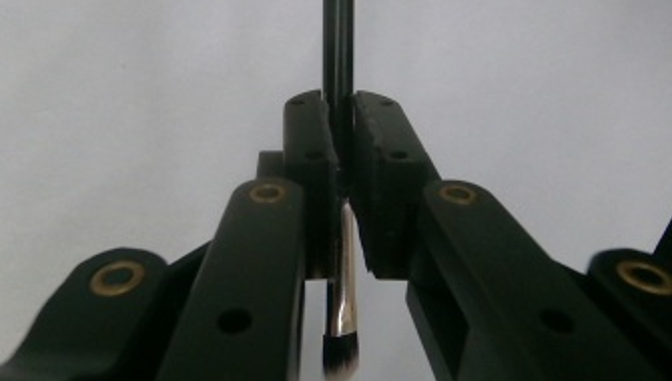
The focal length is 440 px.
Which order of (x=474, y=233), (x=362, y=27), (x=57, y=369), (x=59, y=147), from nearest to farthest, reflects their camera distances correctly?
(x=57, y=369) < (x=474, y=233) < (x=59, y=147) < (x=362, y=27)

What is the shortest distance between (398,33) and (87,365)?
17.4 centimetres

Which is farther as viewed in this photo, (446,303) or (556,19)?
(556,19)

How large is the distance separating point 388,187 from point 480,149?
11.7cm

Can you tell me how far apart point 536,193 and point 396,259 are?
0.13 m

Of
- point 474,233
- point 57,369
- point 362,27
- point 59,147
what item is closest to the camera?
point 57,369

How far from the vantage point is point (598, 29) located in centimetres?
20.7

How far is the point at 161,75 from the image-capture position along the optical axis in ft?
0.55

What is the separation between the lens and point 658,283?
6.6 centimetres

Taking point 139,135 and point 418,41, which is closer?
point 139,135

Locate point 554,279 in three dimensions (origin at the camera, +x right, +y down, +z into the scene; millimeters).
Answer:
(30, 12, 62)

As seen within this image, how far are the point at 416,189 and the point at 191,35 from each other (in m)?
0.13

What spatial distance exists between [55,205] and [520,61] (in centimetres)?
20.2

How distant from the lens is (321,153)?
0.09 meters

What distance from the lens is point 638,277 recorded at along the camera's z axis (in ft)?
0.22

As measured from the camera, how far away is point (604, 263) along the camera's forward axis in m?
0.07

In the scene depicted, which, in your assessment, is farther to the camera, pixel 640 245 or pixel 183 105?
pixel 640 245

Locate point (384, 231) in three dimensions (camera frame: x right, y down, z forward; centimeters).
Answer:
(0.9, 0.8, 8.7)

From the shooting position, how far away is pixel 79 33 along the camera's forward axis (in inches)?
6.50

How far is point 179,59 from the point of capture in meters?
0.17

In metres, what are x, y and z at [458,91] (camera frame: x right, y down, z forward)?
(0.053, -0.043, 0.189)

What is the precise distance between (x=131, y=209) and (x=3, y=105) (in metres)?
0.06

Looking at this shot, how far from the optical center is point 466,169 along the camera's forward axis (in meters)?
0.19
